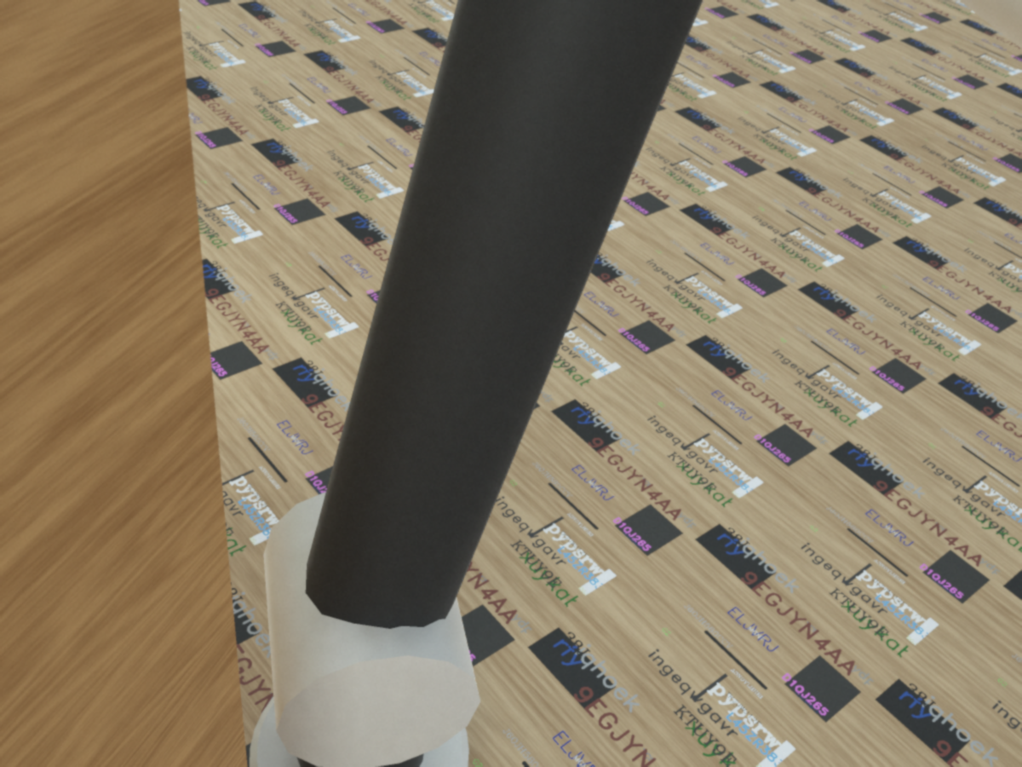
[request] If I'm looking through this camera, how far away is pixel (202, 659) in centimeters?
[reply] 29.0cm
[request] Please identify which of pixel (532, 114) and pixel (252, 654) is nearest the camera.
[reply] Pixel (532, 114)
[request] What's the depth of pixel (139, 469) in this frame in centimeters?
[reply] 22.5cm
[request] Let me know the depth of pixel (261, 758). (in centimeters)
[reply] 55.9cm
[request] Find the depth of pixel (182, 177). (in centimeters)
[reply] 20.2cm
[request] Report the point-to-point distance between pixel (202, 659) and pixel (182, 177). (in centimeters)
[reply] 14.6cm
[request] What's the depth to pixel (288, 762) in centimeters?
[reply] 55.9cm
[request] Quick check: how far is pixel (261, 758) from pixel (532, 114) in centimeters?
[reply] 40.0cm
